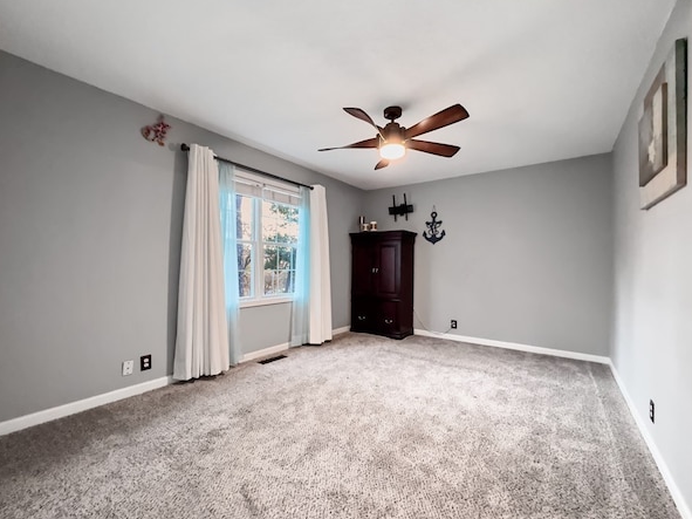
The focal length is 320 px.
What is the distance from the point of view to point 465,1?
5.41ft

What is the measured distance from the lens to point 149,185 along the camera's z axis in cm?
275

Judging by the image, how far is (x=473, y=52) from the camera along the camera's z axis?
203cm

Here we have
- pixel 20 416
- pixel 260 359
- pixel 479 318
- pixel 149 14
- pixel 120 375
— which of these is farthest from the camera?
pixel 479 318

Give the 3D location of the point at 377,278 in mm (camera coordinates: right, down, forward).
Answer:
(471, 286, 4902)

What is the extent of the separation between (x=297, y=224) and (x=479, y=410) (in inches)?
116

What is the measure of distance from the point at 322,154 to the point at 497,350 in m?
3.27

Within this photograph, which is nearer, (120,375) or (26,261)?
(26,261)

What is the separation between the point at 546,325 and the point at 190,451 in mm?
4079

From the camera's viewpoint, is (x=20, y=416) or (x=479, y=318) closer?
(x=20, y=416)

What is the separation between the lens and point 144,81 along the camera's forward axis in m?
2.36

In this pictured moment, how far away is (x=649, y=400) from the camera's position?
2038 mm

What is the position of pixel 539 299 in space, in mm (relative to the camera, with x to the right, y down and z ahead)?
(2439, 507, 4143)

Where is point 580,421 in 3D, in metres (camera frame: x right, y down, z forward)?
(1.64, 1.13, 2.28)

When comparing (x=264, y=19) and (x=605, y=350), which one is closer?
(x=264, y=19)

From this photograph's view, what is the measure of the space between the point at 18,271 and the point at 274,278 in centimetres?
233

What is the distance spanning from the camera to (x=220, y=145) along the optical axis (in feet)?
11.0

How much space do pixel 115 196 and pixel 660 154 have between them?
140 inches

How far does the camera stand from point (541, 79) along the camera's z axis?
232cm

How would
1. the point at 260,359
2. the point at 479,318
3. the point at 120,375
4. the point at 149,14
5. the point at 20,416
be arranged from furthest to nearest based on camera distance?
the point at 479,318, the point at 260,359, the point at 120,375, the point at 20,416, the point at 149,14

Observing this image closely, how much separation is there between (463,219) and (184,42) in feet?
12.7

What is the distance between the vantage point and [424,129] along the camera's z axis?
2467 mm

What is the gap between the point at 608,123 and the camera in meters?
3.01
